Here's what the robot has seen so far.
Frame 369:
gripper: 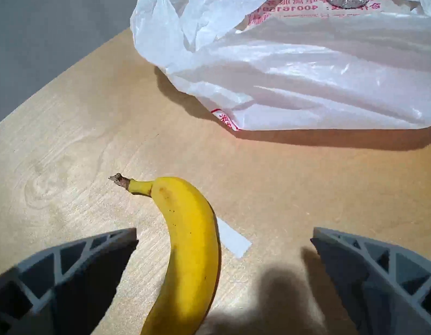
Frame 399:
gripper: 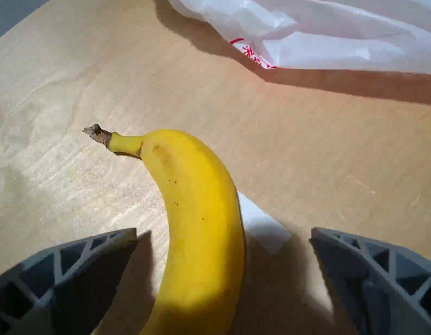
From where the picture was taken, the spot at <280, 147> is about 149 millimetres away.
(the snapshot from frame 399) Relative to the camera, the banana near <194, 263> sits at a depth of 102 millimetres.
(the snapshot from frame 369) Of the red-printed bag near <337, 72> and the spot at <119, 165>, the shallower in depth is the red-printed bag near <337, 72>.
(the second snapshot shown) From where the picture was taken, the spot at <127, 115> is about 180 millimetres away.
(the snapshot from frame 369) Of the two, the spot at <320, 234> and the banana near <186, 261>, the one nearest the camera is the spot at <320, 234>.
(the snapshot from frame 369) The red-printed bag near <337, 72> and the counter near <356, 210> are 102 millimetres apart.
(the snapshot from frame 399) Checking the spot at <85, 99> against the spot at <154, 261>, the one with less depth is the spot at <154, 261>.
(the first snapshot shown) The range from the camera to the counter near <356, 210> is 187 millimetres.
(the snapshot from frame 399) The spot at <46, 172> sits 171 millimetres from the camera.
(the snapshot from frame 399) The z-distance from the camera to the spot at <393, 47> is 116 millimetres.
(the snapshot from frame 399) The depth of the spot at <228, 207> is 112 millimetres.
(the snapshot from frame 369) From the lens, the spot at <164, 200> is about 198 millimetres away.
